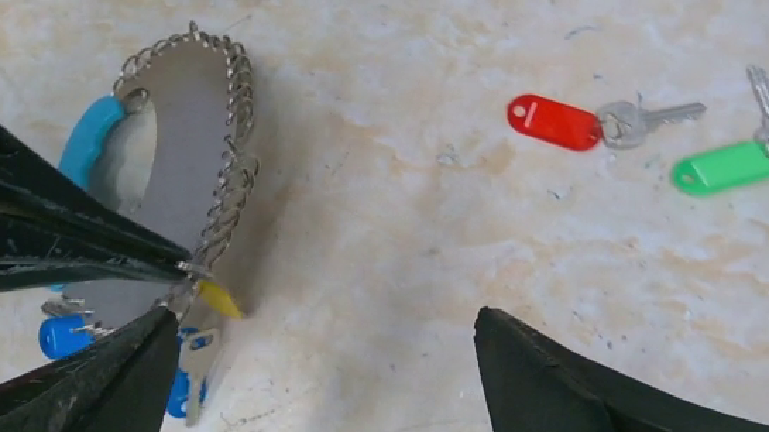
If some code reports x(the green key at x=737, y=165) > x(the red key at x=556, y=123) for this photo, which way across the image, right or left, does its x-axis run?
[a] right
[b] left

[a] right

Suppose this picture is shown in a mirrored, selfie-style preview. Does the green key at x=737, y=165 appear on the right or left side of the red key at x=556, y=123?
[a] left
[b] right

[a] left

